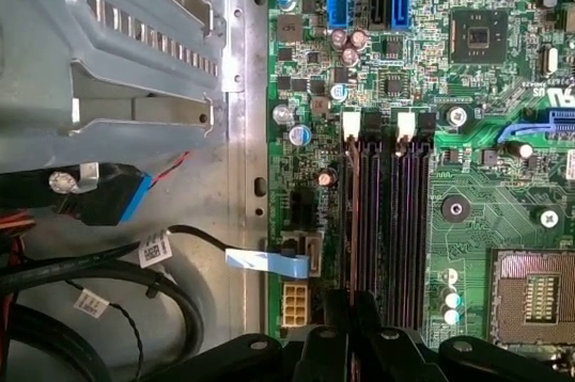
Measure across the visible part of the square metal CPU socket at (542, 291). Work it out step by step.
Actual span ≈ 4.2 cm
Endpoints: (542, 251), (542, 345)
Span in the image = 345 − 251 = 94 px
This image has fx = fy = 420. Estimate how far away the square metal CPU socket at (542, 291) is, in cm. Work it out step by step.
Distance = focal length × actual span ÷ span in the image = 420 × 4.2 ÷ 94 = 18.8 cm
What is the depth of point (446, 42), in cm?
17.5
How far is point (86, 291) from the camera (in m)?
0.193
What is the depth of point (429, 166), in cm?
17.4
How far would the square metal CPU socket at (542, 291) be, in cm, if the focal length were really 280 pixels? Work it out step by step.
Distance = focal length × actual span ÷ span in the image = 280 × 4.2 ÷ 94 = 12.5 cm
